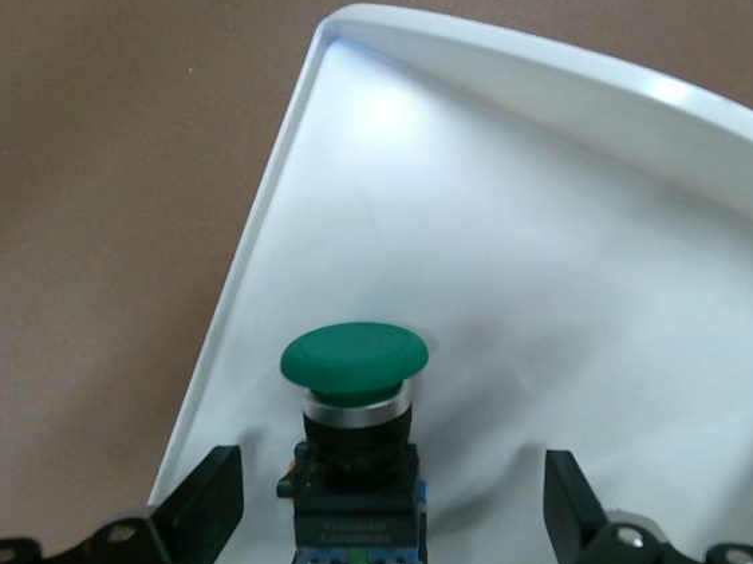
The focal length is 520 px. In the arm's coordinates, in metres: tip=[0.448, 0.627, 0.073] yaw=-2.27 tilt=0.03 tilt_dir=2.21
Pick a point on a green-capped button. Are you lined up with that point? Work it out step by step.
Green-capped button: pixel (357, 468)
Where the gripper would land: (398, 462)
Gap right in the picture ~ -0.010 m
Gap up in the picture ~ 0.006 m
Picture right, in the arm's axes = (cos(yaw), sin(yaw)) = (cos(-2.27), sin(-2.27)) = (-0.644, -0.765)
Picture up, in the arm's axes = (-sin(yaw), cos(yaw)) = (0.765, -0.644)
Move = gap right * picture right + gap up * picture up = -0.010 * (-0.644, -0.765) + 0.006 * (0.765, -0.644) = (0.011, 0.004) m
Goal = tip + move = (0.448, 0.627) + (0.011, 0.004) = (0.459, 0.631) m
Distance to move = sqrt(0.011**2 + 0.004**2) = 0.012 m
Lined up (within 0.02 m)? 0.012 < 0.02, so yes
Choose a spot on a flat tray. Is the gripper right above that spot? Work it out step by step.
Flat tray: pixel (563, 259)
Where the gripper would land: (398, 462)
Gap right in the picture ~ 0.057 m
Gap up in the picture ~ 0.061 m
Picture right, in the arm's axes = (cos(yaw), sin(yaw)) = (cos(-2.27), sin(-2.27)) = (-0.644, -0.765)
Picture up, in the arm's axes = (-sin(yaw), cos(yaw)) = (0.765, -0.644)
Move = gap right * picture right + gap up * picture up = 0.057 * (-0.644, -0.765) + 0.061 * (0.765, -0.644) = (0.010, -0.083) m
Goal = tip + move = (0.448, 0.627) + (0.010, -0.083) = (0.458, 0.544) m
Distance to move = sqrt(0.010**2 + (-0.083)**2) = 0.084 m
Lined up (within 0.02 m)? 0.084 >= 0.02, so no
